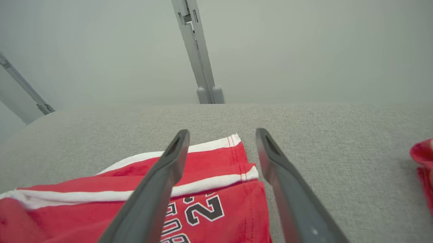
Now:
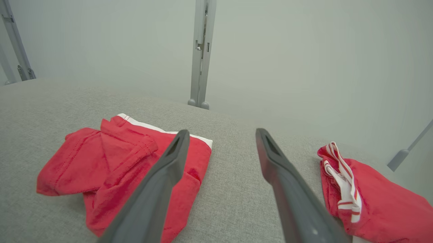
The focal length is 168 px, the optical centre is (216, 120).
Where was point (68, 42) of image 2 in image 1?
[61, 66]
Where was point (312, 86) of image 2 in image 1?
[358, 19]
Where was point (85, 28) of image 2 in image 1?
[67, 47]
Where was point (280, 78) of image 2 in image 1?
[305, 23]
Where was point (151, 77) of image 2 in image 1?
[149, 76]
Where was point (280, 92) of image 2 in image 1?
[310, 42]
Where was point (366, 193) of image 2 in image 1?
out of view
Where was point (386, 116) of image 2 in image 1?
out of view
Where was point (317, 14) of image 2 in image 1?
out of view
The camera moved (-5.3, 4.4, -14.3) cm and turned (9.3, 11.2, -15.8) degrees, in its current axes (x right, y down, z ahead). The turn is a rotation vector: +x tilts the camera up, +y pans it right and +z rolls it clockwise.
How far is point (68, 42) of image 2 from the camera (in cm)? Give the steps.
In image 1: (61, 66)
Lens distortion: too large to triangulate
Depth by eye ≈ 80.9 cm
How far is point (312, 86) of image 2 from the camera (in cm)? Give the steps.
In image 1: (358, 19)
Lens distortion: too large to triangulate
Depth by eye ≈ 67.3 cm
